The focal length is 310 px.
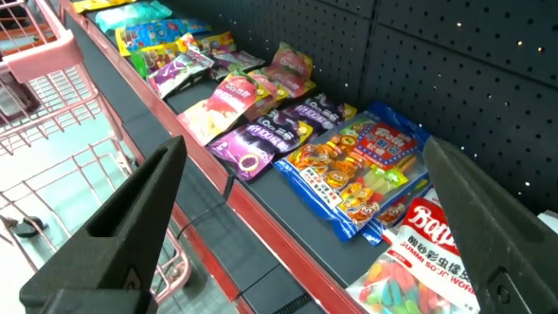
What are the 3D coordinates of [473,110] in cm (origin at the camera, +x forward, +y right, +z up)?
(44.3, 27.8, 6.6)

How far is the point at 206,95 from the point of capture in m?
0.663

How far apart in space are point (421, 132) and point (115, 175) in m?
1.056

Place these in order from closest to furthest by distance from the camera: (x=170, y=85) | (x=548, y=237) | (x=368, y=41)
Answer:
(x=548, y=237), (x=368, y=41), (x=170, y=85)

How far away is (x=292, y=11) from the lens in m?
0.642

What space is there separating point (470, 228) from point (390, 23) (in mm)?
460

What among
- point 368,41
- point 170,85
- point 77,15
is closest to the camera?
point 368,41

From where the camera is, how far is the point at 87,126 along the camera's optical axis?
55.72 inches

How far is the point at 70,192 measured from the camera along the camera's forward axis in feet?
3.713

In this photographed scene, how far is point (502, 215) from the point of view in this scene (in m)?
0.084

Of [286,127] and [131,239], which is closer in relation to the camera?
[131,239]

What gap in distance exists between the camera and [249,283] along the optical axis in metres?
0.803

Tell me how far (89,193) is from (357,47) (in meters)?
1.052

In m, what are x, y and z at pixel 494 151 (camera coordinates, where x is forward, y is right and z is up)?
(0.447, 0.311, 0.008)

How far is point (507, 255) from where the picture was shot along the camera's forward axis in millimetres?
77

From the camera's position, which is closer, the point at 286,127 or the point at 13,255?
the point at 286,127

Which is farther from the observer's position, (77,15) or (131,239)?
(77,15)

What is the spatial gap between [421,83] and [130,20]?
0.836 meters

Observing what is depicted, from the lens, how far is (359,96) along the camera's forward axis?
605 mm

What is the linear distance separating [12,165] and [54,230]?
1.503 feet

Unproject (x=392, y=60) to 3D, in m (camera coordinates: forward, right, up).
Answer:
(0.509, 0.186, 0.158)

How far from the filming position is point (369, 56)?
1.780 ft

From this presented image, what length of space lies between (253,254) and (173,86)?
484mm
